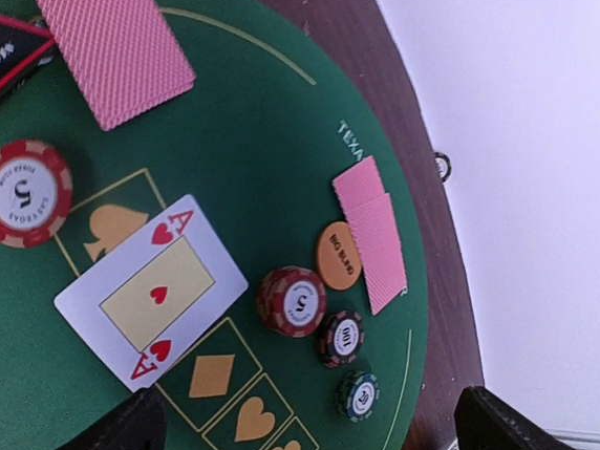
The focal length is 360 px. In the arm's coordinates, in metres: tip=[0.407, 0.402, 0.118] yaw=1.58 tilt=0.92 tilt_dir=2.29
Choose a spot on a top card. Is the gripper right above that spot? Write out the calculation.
Top card: pixel (148, 300)
Going straight down, the gripper lands at: (172, 354)
Gap right in the image ≈ -0.013 m
Gap up in the image ≈ 0.028 m
Image right, in the arm's axes = (cos(yaw), sin(yaw)) = (cos(1.58), sin(1.58)) = (-0.009, 1.000)
Image up, in the arm's axes = (-sin(yaw), cos(yaw)) = (-1.000, -0.009)
Move = gap right × image right + gap up × image up = -0.013 × (-0.009, 1.000) + 0.028 × (-1.000, -0.009) = (-0.028, -0.013) m
Goal = tip + move = (0.407, 0.402) + (-0.028, -0.013) = (0.379, 0.389) m
Length of the move = √((-0.028)² + (-0.013)²) = 0.031 m
Lined up (within 0.02 m)? 0.031 ≥ 0.02, so no
